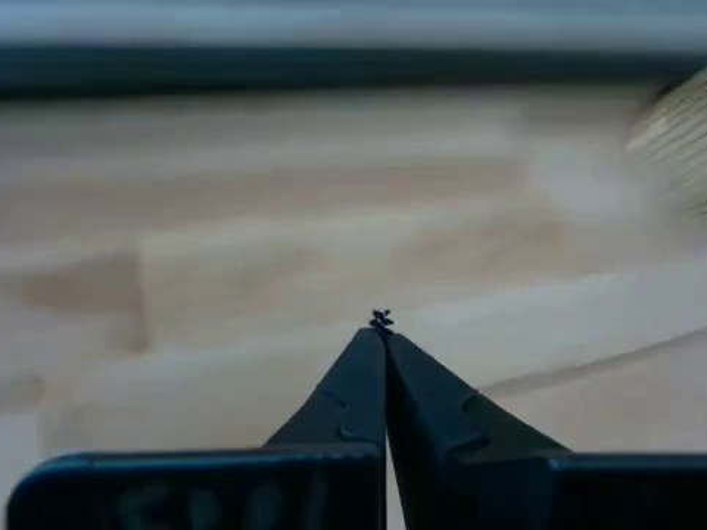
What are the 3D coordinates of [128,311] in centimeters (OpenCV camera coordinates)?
(-8.8, 1.8, 18.4)

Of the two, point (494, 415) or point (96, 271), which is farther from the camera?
point (96, 271)

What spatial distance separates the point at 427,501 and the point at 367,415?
16 mm

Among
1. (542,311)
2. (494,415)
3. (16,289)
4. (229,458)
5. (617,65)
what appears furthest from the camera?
(617,65)

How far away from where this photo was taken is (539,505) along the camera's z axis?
0.131ft

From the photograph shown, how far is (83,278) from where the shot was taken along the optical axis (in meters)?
0.183

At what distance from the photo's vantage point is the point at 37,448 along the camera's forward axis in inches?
6.49

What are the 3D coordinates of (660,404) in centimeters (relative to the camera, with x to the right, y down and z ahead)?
(14.7, 6.7, 23.0)

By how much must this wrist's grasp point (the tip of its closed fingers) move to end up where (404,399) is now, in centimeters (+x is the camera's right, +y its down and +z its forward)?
(0.0, 0.2, -3.1)

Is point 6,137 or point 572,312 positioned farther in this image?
point 572,312

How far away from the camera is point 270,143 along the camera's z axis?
217 mm

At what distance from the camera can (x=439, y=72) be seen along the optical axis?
236mm

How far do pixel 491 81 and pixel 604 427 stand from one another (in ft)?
0.579

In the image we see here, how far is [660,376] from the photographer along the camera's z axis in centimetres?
23.4

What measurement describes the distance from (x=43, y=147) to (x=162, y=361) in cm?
10.0

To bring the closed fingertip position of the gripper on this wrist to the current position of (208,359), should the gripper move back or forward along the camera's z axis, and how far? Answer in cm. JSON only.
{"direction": "forward", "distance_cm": 7.7}

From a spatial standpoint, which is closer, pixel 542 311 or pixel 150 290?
pixel 150 290

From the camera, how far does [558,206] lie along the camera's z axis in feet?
0.808

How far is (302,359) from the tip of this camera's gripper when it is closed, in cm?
9.3

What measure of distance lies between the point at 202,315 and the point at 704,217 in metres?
0.268

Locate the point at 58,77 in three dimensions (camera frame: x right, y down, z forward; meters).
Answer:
(-0.122, -0.077, 0.193)

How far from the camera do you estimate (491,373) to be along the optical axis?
21.3 centimetres

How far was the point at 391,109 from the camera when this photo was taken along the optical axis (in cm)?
23.7

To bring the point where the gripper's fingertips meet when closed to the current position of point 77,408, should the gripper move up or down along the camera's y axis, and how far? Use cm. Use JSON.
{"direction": "down", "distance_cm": 3.3}

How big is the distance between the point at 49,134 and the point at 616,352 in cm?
27.3

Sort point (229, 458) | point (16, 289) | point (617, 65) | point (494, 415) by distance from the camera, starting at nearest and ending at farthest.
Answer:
point (229, 458), point (494, 415), point (16, 289), point (617, 65)

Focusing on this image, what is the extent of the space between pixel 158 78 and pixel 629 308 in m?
0.247
